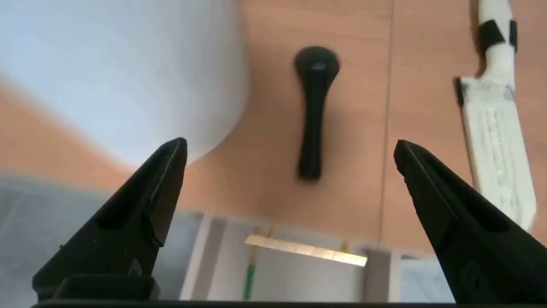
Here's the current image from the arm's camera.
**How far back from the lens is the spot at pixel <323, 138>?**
10.0 inches.

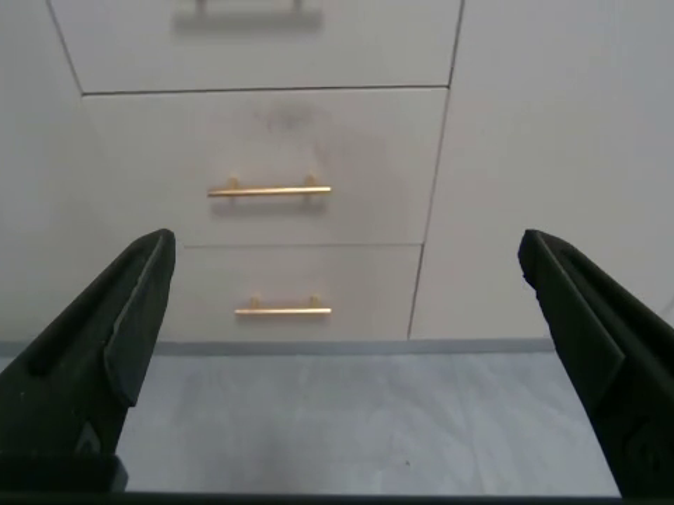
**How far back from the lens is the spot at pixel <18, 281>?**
26.0 inches.

